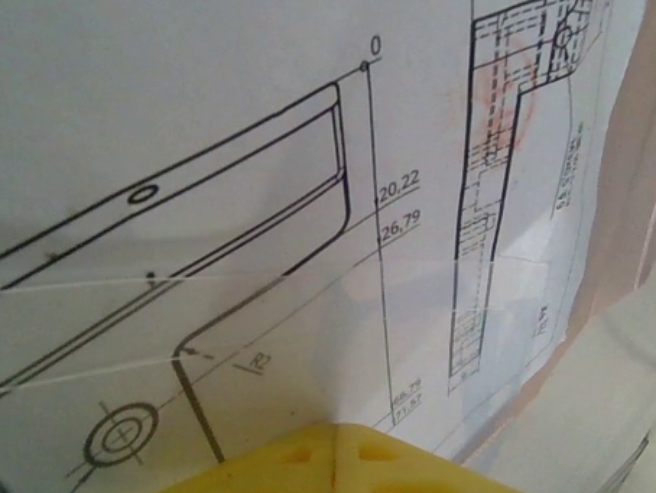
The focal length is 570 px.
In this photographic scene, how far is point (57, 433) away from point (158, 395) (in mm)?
12

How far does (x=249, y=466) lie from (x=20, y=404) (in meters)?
0.030

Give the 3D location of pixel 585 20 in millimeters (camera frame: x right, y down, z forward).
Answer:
(44, -39, 96)

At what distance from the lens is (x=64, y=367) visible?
0.203 ft

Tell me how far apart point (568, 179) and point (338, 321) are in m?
0.064

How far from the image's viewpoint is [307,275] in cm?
7.9

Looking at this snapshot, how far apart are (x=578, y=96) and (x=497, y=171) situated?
0.98 inches

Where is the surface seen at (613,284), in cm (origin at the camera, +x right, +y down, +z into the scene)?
(9.2, 1.2, 18.2)

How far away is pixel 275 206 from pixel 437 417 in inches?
3.11

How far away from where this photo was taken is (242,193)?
66 mm

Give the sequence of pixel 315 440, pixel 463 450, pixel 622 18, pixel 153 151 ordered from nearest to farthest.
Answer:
pixel 153 151
pixel 315 440
pixel 622 18
pixel 463 450

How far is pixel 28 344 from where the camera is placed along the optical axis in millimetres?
58

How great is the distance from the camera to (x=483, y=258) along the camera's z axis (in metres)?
0.110

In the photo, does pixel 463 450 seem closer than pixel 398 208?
No

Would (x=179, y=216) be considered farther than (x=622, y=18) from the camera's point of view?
No

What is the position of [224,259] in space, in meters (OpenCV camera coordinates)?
(-0.013, 0.002, 0.069)

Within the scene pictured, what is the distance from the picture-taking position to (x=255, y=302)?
75 millimetres

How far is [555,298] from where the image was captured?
148mm

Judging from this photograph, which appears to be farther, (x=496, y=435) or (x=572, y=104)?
(x=496, y=435)

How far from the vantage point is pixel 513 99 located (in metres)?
0.092

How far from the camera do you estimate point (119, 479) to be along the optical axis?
7.4cm

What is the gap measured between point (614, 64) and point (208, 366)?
0.096 m

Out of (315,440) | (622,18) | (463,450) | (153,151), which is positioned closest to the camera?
(153,151)
